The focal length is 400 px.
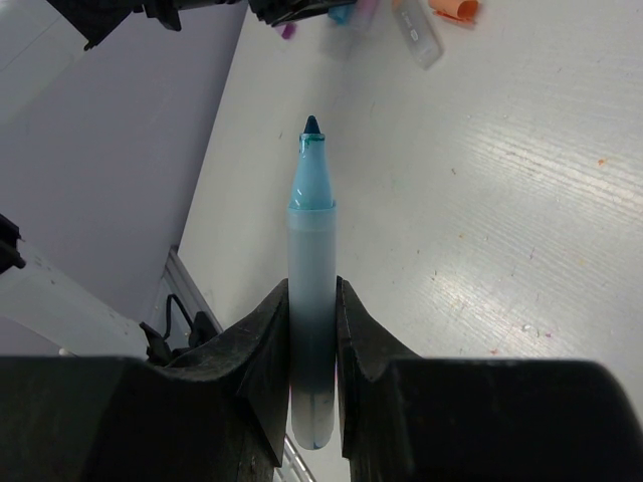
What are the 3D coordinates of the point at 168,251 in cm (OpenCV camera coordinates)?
(-32.8, 2.6, 80.2)

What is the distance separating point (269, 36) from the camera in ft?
1.907

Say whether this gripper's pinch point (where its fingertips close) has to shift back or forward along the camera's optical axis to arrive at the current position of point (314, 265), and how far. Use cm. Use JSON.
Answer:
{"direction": "back", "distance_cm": 3.5}

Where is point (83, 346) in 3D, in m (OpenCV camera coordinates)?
(-0.275, 0.121, 0.438)

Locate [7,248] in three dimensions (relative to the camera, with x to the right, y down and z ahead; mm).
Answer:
(-284, 8, 344)

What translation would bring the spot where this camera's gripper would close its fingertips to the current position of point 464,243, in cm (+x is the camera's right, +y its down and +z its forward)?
(11.6, -1.5, 17.2)

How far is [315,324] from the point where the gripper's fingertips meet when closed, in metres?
0.031

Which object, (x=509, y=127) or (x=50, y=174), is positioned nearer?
(x=509, y=127)

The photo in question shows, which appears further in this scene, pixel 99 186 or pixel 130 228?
pixel 130 228

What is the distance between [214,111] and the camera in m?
0.723

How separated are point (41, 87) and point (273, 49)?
339mm

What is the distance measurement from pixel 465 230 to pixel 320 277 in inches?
9.31

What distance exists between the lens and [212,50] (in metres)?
0.671

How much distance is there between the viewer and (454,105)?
33.9cm

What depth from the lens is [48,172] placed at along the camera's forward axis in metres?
0.618

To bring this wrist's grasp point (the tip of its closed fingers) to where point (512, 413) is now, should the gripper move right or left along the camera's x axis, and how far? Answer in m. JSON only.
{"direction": "right", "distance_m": 0.019}

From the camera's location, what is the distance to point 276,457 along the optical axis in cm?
8.7

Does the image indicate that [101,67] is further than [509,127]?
Yes

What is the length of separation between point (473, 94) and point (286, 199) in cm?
26.6

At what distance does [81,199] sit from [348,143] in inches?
19.55

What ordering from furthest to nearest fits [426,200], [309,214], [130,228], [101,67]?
[130,228] > [101,67] > [426,200] > [309,214]

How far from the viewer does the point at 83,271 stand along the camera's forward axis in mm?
721

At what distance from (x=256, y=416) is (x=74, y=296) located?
1.421 ft

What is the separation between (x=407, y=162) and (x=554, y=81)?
134mm

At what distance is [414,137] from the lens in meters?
0.369

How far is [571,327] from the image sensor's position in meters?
0.259

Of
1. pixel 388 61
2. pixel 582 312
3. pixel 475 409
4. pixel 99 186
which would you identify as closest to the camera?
pixel 475 409
